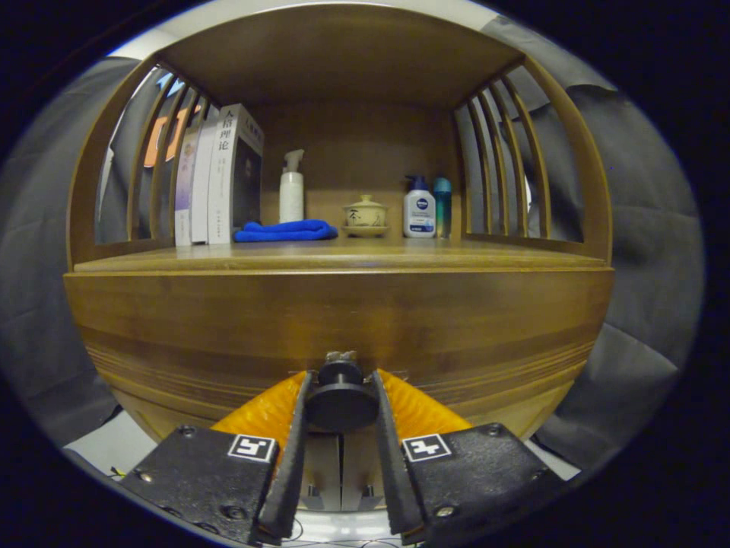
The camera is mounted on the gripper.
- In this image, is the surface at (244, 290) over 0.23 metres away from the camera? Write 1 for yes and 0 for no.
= 0
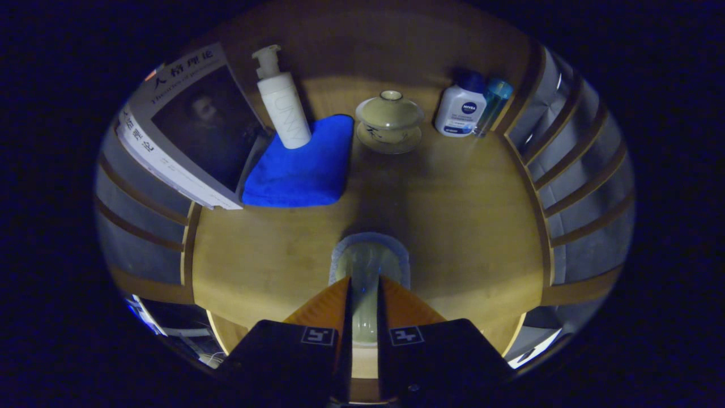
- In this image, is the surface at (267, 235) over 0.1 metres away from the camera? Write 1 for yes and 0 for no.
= 1
